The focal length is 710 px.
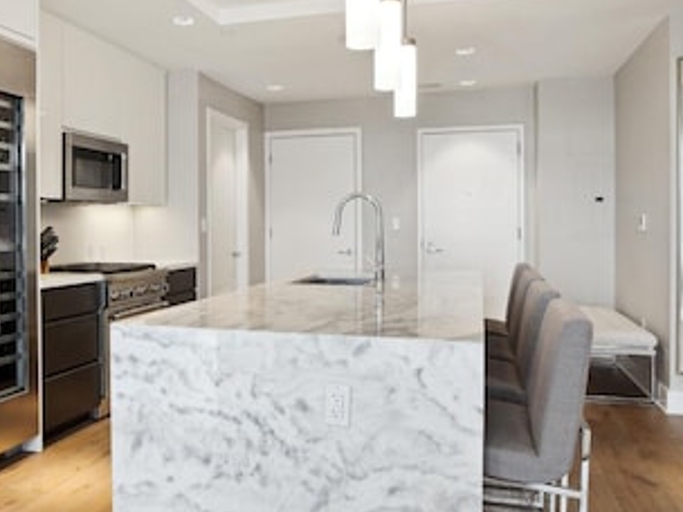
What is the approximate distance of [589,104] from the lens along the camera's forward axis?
647 centimetres

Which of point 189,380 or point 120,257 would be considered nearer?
point 189,380

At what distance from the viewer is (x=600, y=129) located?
21.2 feet

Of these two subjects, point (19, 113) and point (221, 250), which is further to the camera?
point (221, 250)

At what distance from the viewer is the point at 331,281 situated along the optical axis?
11.8 ft

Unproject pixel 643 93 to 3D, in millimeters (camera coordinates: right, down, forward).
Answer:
(2091, -1164, 5305)

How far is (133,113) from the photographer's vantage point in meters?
4.75

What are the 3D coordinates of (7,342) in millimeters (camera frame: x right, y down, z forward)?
(-1587, 413, 3189)

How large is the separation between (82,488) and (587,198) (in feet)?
16.4

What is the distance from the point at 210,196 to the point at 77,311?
2268mm

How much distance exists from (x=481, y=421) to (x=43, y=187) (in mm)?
2858

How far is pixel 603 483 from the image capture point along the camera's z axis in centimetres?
339

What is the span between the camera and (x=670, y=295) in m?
4.63

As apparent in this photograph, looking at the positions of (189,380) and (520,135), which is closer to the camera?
(189,380)

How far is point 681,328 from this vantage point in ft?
15.1

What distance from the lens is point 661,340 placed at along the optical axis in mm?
4823

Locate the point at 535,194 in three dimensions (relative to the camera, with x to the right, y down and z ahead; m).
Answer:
(1.71, -0.57, 6.70)

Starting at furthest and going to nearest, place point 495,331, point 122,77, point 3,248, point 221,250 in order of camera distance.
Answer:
point 221,250 → point 122,77 → point 495,331 → point 3,248

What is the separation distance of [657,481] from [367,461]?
2.14 meters

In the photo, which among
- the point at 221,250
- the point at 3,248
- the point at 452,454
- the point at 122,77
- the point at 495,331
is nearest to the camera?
the point at 452,454

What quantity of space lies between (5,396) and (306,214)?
4.26m

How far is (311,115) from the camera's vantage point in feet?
23.2

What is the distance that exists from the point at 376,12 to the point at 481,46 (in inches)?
125
